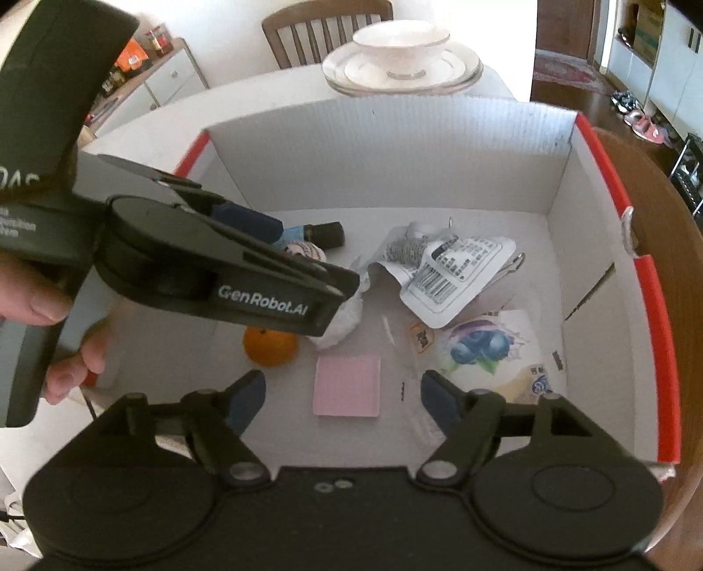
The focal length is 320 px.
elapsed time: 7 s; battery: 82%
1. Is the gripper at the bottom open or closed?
The gripper at the bottom is open, with a wide gap between its two fingers.
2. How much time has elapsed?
7 seconds
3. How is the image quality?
The scene is lit well enough to see clearly, though the image is a little soft and the background is bright in places.
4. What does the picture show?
A gripper view of a red-edged white box holding small items such as a pink square, an orange fruit and plastic packaging, with another hand-held gripper reaching in and a table with dishes behind.
5. the depth at the point at (x=395, y=167)? [metres] Reply in plain English.
Measured from the camera, the point at (x=395, y=167) is 0.236 m away.
